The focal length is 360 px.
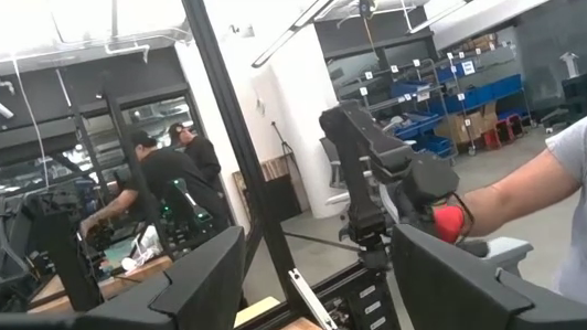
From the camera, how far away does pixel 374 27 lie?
16.274 feet

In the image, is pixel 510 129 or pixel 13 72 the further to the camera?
pixel 510 129

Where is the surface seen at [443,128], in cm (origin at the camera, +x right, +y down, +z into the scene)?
(194.1, -46.9, 466.7)

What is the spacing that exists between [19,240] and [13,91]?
13.972 ft

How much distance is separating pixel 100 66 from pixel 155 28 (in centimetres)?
78.9

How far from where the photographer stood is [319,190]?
440.4cm

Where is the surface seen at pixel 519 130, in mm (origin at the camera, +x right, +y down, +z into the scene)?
(2914, -439, 4622)

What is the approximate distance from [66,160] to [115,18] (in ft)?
5.099

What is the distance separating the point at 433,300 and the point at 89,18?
4.226 metres

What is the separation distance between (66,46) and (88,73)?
37.6cm

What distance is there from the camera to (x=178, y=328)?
2.20 inches

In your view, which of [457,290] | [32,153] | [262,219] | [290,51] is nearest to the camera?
[457,290]

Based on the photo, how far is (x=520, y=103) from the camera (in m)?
4.619

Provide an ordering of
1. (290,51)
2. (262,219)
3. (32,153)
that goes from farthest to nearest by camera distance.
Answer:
(290,51) > (32,153) > (262,219)

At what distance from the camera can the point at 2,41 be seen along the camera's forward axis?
3.385 meters

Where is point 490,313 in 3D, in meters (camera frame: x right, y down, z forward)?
(0.035, 0.026, 0.062)

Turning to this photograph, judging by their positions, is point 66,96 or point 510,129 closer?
point 66,96

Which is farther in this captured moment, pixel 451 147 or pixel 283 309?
pixel 451 147

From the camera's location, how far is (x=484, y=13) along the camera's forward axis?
4.650m

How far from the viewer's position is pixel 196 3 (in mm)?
765

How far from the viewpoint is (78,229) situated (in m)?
0.625

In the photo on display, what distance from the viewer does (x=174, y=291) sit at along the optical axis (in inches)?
2.49

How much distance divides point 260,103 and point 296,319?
13.110 ft
